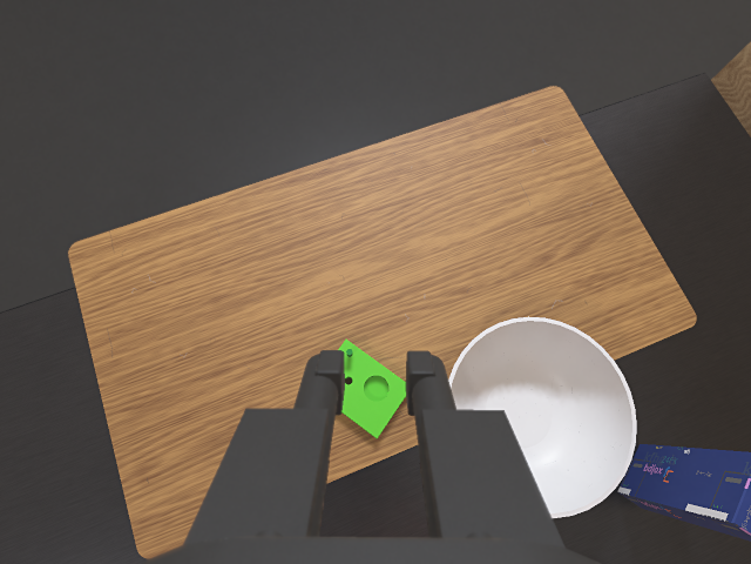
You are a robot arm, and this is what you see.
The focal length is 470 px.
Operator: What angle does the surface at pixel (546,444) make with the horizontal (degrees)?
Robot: 8 deg.
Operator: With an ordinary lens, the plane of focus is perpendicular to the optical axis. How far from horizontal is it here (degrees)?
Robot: 17 deg.
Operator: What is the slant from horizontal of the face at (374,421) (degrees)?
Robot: 0 deg.
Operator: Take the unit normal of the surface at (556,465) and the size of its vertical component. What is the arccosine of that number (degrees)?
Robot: 42 deg.
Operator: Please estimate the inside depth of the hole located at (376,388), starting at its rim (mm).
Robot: 5 millimetres.
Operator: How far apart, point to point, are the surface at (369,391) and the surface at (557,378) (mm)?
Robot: 156 millimetres.
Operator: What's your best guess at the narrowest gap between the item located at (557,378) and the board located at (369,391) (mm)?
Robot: 34 millimetres.
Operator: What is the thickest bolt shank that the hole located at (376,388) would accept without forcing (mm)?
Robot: 21 millimetres.
